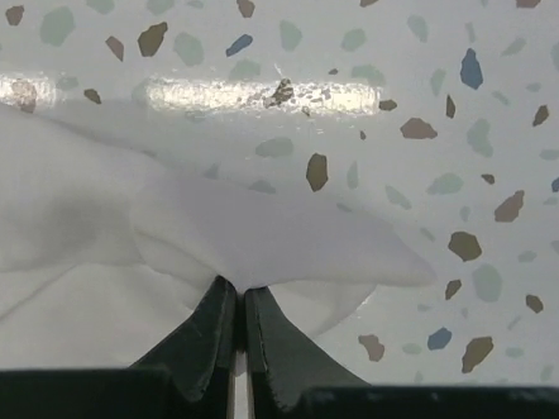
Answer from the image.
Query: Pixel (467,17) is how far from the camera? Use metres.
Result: It's roughly 0.28 metres from the lens.
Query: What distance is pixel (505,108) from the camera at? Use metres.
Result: Roughly 0.29 metres from the viewpoint.
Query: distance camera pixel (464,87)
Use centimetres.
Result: Roughly 29 centimetres.
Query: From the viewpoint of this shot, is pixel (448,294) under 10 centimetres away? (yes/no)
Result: no
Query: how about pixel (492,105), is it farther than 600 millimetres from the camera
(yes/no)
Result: no
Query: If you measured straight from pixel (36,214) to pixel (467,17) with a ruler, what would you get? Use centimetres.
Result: 25 centimetres
